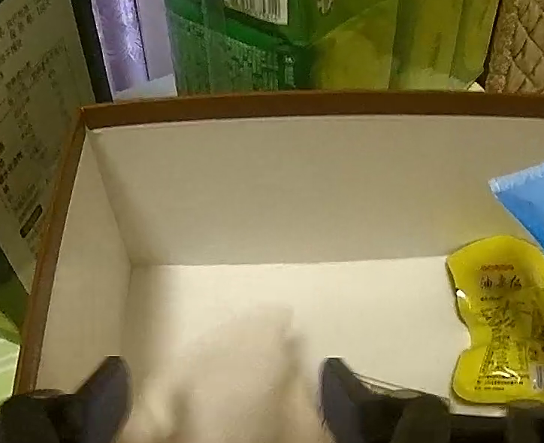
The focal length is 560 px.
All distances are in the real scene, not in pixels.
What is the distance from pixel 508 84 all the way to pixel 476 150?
0.308 m

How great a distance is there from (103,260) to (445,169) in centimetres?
16.2

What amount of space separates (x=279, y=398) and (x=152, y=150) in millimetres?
130

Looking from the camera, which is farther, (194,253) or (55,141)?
(194,253)

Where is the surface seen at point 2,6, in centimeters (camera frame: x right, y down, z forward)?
(-9.9, -8.2, 18.2)

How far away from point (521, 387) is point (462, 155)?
0.114 meters

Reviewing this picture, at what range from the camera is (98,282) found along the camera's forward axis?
0.233 meters

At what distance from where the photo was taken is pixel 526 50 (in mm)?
484

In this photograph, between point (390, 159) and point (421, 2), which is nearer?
point (390, 159)

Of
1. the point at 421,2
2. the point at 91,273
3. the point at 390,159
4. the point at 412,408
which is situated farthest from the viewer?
the point at 421,2

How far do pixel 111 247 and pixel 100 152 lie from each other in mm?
51

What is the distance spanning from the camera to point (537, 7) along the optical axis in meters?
0.461

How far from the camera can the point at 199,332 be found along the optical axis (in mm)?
280

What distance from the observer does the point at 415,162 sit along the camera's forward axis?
0.249 metres

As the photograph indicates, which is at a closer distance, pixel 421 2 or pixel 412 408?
pixel 412 408

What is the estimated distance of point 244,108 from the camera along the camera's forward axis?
0.222 meters

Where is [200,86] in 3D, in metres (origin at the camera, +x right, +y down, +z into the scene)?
(-0.035, -0.067, 0.272)

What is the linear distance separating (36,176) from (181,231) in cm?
7.9

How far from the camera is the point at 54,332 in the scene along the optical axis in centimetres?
17.1

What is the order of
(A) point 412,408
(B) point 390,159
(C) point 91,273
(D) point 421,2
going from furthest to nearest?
1. (D) point 421,2
2. (B) point 390,159
3. (C) point 91,273
4. (A) point 412,408

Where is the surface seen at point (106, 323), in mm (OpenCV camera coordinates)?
(-74, 45, 241)

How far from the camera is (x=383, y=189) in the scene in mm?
263

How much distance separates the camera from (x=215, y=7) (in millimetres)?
227
